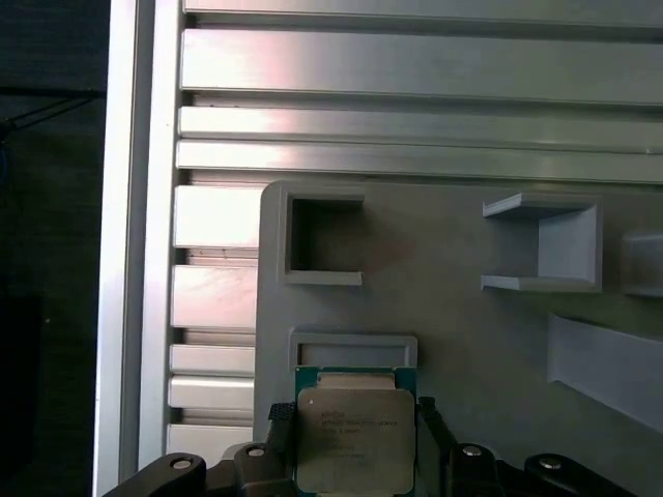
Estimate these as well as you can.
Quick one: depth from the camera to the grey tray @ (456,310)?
around 19.8cm
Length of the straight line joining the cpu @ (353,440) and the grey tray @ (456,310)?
around 8.4cm
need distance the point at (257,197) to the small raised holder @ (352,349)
around 8.8cm
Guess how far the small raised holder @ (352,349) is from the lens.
around 18.6cm
